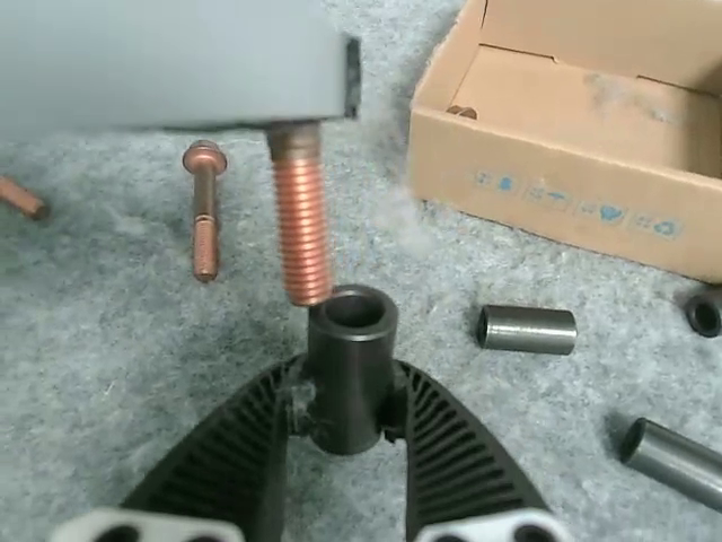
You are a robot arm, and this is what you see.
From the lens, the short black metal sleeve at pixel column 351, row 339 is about 9.6cm away.
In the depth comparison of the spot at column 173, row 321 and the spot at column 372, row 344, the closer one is the spot at column 372, row 344.
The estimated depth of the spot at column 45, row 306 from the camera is 20.8cm.
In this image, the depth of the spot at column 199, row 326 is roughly 20.6cm.
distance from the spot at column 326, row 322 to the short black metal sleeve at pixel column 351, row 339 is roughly 0.7cm
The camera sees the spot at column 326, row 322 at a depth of 9.9cm.
